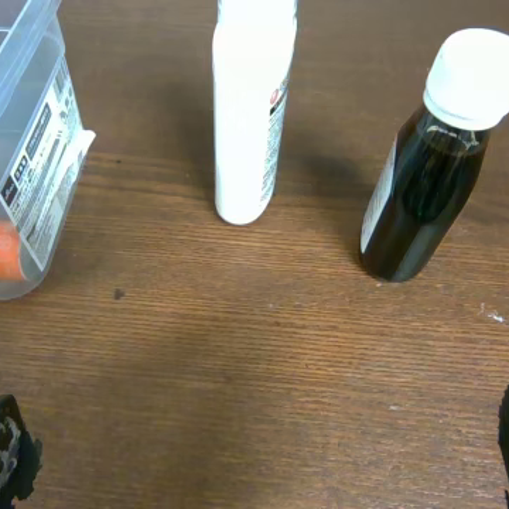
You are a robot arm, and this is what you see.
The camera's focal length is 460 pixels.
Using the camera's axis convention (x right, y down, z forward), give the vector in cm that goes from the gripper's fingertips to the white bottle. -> (-0.1, -11.1, 7.2)
